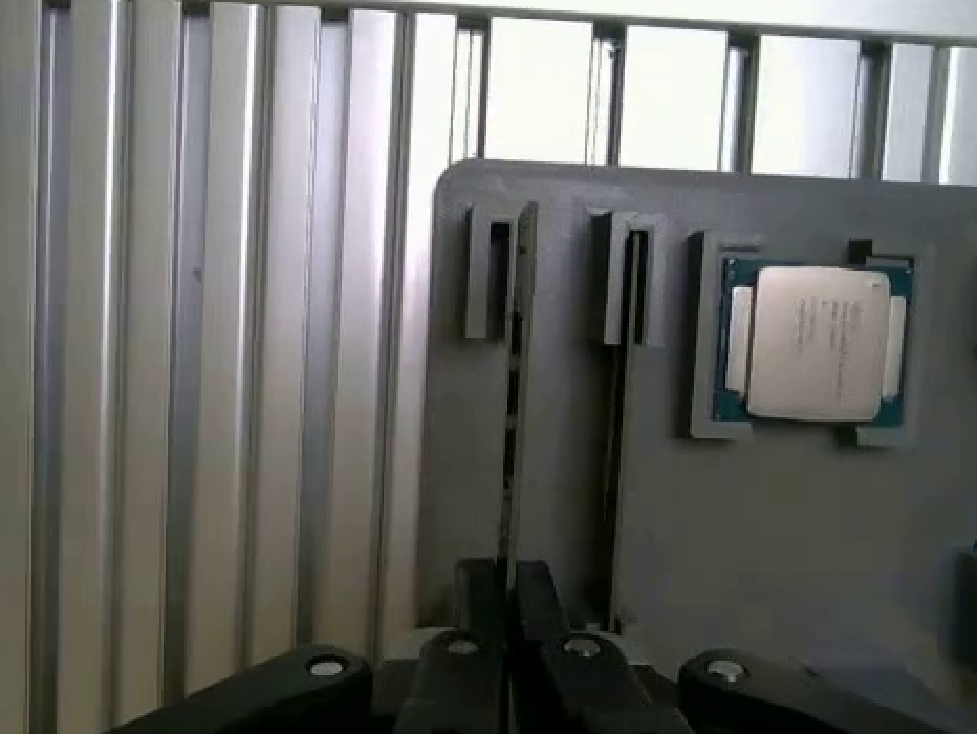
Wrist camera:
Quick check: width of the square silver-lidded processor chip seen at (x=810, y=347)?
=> About 3.7 cm across.
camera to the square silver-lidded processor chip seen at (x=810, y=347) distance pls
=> 22.4 cm from the camera.
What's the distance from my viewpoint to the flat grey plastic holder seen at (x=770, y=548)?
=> 24.1 cm, roughly.
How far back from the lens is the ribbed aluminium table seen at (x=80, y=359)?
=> 24.1 cm or so.
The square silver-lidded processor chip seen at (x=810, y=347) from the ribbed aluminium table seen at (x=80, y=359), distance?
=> That's roughly 20.7 cm.
